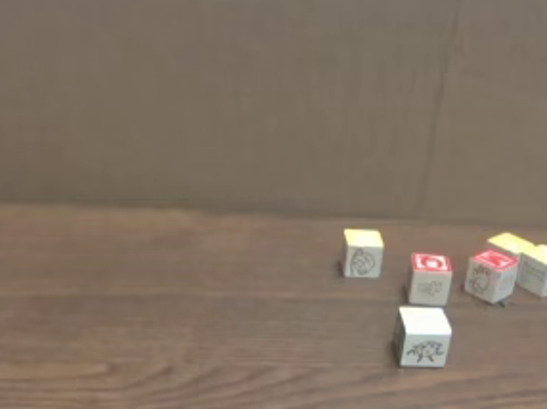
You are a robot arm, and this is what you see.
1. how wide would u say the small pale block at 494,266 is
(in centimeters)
3.7
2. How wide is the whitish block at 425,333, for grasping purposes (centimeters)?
3.5
